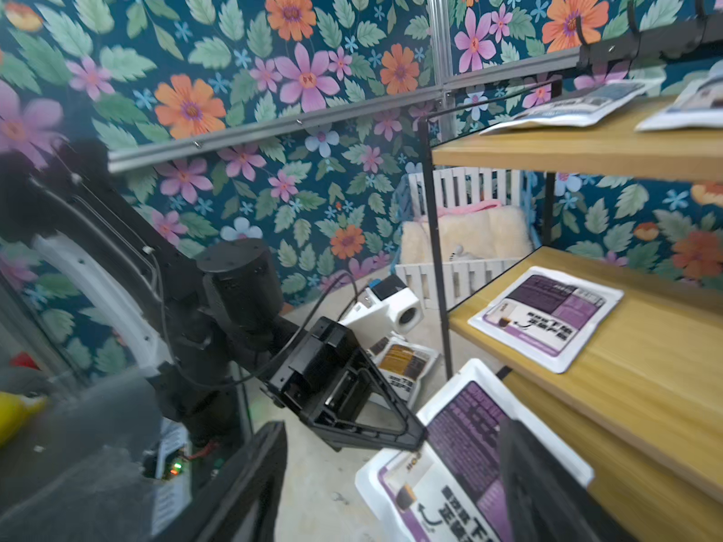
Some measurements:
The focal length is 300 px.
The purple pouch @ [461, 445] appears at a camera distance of 19.9 cm.
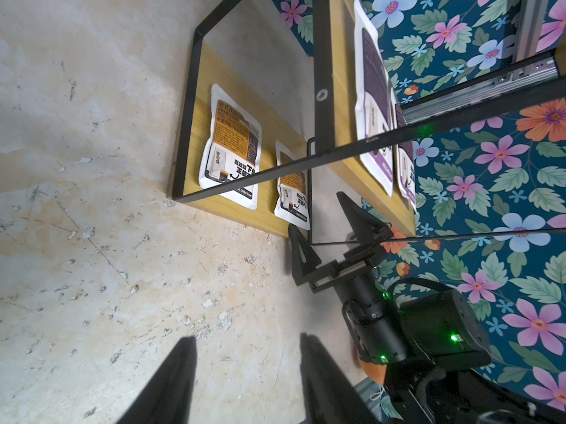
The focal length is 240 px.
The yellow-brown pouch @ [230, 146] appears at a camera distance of 29.0 cm.
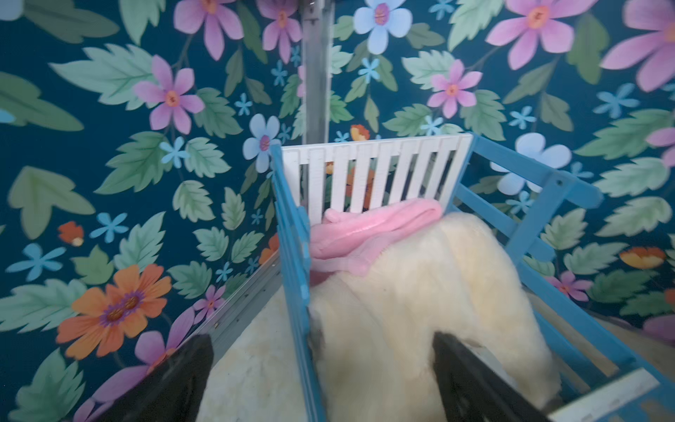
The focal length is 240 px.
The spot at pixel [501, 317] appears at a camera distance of 26.7 cm.
